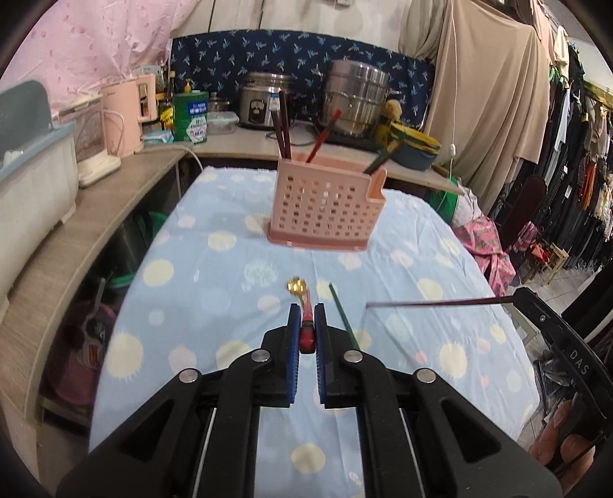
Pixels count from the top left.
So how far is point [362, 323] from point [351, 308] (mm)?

approx. 26 mm

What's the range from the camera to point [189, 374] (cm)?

approx. 6.1 cm

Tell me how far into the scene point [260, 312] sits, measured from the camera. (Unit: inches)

approx. 11.5 in

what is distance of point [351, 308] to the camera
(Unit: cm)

approx. 32.2 cm

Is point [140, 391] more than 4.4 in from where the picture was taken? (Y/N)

Y

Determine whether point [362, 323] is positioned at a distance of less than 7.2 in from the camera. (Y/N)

N

